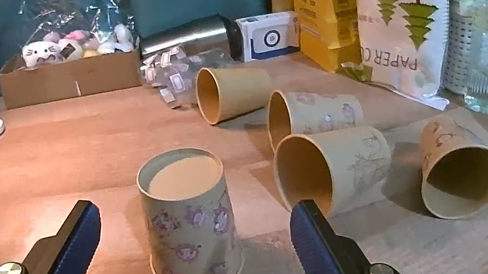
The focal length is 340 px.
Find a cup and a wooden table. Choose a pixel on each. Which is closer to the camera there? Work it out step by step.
Cup: at (190, 226), depth ~ 18.4 cm
Wooden table: at (102, 140), depth ~ 41.7 cm
Comparison: 18.4 < 41.7
Closer: cup
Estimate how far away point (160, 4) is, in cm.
58.1
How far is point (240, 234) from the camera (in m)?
0.254
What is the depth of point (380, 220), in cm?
23.7
